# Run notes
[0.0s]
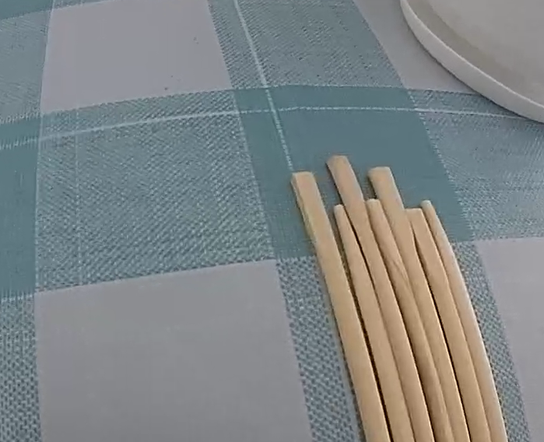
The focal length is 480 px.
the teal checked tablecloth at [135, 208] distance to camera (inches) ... 5.6
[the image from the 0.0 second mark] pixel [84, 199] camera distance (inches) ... 5.6
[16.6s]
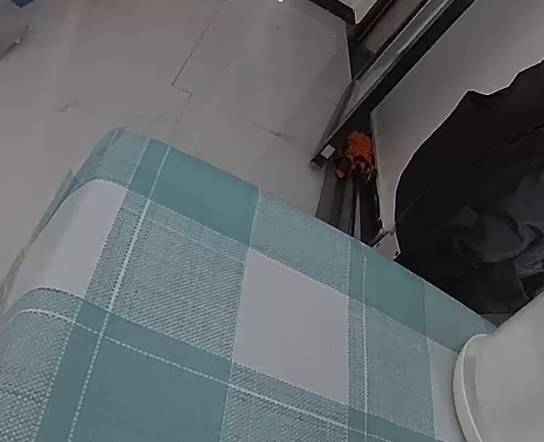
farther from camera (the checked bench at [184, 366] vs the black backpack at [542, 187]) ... black backpack
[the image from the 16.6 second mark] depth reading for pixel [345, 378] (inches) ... 9.6
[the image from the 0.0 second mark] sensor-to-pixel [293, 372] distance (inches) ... 4.8
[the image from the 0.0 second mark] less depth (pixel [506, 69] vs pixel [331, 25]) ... pixel [506, 69]
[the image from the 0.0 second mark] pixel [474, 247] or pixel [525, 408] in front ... pixel [525, 408]
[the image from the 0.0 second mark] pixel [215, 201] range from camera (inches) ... 5.8
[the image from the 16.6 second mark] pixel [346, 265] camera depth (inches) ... 12.0
